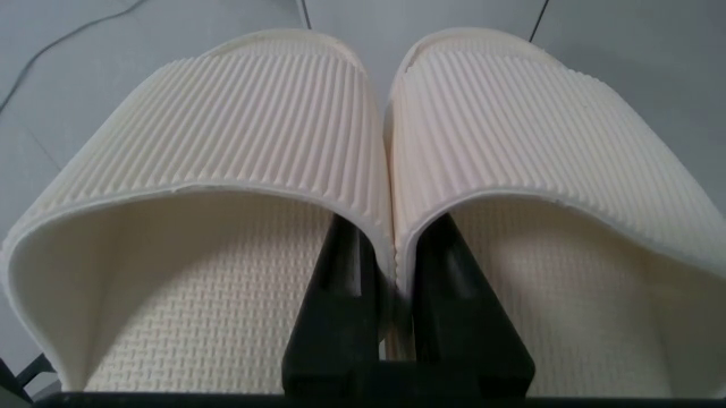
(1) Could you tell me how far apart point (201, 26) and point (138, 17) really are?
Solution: about 0.194 m
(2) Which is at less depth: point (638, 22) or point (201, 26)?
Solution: point (638, 22)
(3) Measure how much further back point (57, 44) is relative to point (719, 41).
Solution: about 0.640 m
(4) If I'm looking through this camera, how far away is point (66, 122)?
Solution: about 0.864 m
